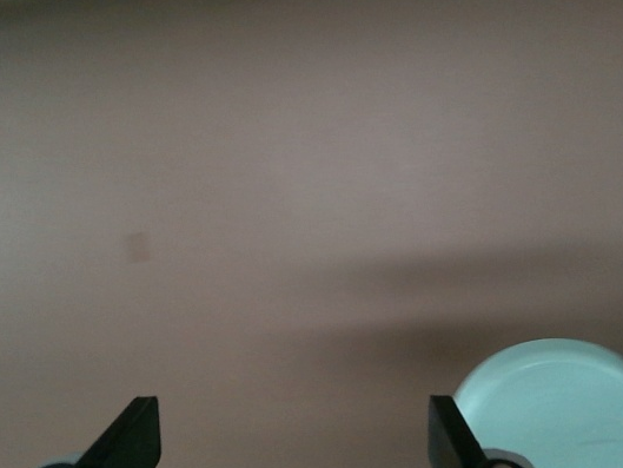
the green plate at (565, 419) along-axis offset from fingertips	7.9 inches
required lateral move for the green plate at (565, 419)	right
